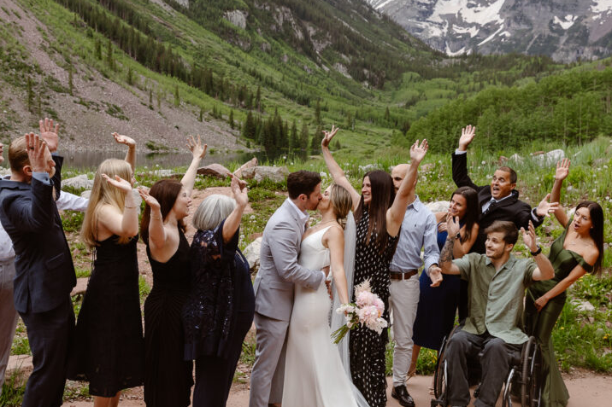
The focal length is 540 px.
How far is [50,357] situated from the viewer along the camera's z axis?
4.03 metres

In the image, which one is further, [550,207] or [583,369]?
[583,369]

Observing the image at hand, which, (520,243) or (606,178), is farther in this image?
(606,178)

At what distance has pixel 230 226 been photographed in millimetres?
4237

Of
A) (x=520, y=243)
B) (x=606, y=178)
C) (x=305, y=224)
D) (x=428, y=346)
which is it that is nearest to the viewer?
(x=305, y=224)

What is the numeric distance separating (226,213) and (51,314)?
1.60 m

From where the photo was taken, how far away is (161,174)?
54.2 feet

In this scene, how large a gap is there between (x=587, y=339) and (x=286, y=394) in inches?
176

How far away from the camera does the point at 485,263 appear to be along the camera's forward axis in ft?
19.0

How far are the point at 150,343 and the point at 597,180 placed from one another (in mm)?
10888

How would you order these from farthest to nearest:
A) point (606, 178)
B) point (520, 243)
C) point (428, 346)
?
1. point (606, 178)
2. point (520, 243)
3. point (428, 346)

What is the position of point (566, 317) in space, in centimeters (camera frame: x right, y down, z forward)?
(356, 158, 760)

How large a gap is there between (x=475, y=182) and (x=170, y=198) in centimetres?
1064

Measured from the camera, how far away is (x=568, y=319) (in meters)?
7.59

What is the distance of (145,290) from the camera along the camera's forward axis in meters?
8.40

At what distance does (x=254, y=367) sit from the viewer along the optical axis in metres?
4.94

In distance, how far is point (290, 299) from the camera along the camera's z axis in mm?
5001

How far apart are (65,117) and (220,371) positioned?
7916cm

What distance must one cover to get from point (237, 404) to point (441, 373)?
2.11m

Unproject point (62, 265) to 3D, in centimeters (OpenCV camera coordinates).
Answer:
(-194, 50, 413)

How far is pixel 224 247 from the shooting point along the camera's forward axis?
429cm

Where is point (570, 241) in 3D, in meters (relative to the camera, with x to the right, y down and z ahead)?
(2.76, 0.41, 5.82)

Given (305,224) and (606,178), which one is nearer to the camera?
(305,224)
